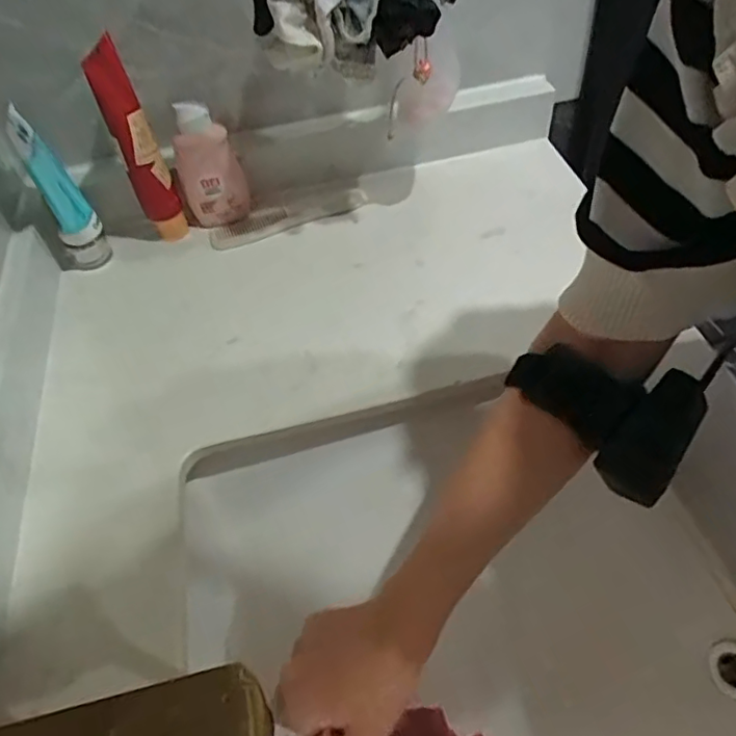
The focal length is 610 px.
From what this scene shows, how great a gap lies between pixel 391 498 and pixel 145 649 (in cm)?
20.1

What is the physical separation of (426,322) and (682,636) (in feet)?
0.908

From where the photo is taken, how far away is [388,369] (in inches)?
17.63

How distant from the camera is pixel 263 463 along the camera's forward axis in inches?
18.12

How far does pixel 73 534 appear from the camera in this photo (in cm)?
38.2

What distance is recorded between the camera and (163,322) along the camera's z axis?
1.601 feet

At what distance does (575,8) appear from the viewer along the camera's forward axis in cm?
56.3

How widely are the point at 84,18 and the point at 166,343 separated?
289 millimetres

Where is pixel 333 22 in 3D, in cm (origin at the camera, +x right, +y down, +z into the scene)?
(-2.3, -23.0, 40.4)

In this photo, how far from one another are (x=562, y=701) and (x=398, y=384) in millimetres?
241

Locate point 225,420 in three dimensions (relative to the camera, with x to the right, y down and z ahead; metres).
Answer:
(-0.102, 0.037, 0.431)

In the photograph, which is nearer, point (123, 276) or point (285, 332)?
point (285, 332)

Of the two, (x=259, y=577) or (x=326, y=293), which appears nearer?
(x=259, y=577)

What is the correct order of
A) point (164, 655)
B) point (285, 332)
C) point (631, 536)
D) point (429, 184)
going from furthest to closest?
point (429, 184), point (285, 332), point (631, 536), point (164, 655)

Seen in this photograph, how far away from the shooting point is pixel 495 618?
43.9 cm

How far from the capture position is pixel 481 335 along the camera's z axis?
46.2 cm

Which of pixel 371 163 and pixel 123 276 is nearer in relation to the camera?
pixel 123 276

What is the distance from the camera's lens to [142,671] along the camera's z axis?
1.108ft

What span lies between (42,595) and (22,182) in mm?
376

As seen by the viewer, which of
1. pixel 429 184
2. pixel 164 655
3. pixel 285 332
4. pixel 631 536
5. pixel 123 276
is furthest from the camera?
pixel 429 184

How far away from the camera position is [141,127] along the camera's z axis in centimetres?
48.5

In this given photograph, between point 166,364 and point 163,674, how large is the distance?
0.219 meters

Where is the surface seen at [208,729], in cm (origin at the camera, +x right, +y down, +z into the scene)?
(-5.5, 12.4, 20.9)
